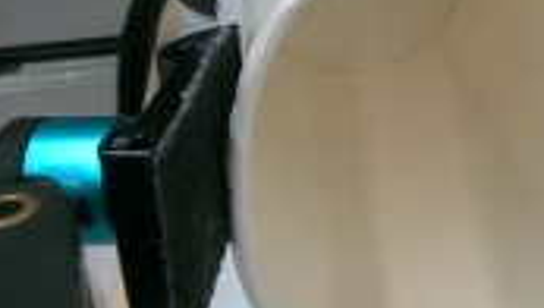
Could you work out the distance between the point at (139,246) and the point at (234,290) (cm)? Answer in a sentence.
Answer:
The real-world distance between the point at (139,246) and the point at (234,290) is approximately 18.5 centimetres.
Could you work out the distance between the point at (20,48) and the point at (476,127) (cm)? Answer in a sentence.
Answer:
The real-world distance between the point at (20,48) and the point at (476,127) is approximately 157.8 centimetres.
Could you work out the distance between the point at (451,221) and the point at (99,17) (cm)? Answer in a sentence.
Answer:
The real-world distance between the point at (451,221) and the point at (99,17) is approximately 164.9 centimetres.
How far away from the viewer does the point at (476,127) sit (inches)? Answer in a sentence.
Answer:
The camera is separated from the point at (476,127) by 5.3 inches.
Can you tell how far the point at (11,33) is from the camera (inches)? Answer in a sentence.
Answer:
The distance between the lens and the point at (11,33) is 66.4 inches.
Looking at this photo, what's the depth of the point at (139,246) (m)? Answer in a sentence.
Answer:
The range from the camera to the point at (139,246) is 0.078 metres.
